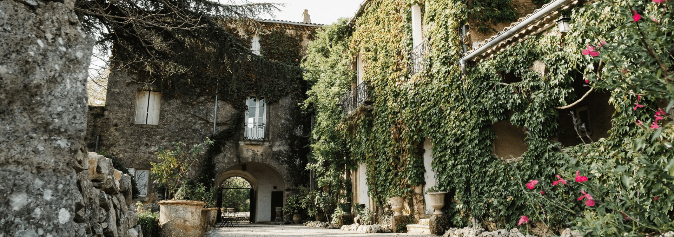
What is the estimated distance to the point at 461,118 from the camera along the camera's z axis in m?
8.46

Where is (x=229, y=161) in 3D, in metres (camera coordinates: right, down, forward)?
(-3.97, 1.60, 15.96)

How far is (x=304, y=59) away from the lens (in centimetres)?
1720

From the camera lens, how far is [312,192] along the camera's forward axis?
48.8 feet

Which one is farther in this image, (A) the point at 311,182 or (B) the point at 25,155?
(A) the point at 311,182

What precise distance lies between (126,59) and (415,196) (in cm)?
677

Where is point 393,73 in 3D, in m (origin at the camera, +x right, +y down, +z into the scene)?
(1.48, -1.17, 11.24)

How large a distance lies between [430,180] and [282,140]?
7.88m

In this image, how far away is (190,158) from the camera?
15.5 m

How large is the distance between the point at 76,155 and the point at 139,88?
15662 mm

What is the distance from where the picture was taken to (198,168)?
15.5 m

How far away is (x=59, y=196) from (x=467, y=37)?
28.1 feet

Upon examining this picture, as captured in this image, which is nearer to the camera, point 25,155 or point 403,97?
point 25,155

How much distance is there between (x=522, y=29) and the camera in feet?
23.6

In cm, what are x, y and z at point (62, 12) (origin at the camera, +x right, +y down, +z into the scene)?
(-87, -34, 137)

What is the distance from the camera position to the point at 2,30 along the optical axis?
4.05 feet

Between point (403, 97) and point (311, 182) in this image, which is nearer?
point (403, 97)

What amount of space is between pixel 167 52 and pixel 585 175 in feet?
19.2

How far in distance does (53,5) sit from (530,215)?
22.6 ft

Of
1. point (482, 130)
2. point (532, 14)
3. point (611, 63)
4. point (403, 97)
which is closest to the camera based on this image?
point (611, 63)

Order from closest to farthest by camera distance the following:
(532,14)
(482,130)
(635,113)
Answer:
1. (635,113)
2. (532,14)
3. (482,130)

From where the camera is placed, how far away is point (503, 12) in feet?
29.9

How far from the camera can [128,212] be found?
15.6 ft
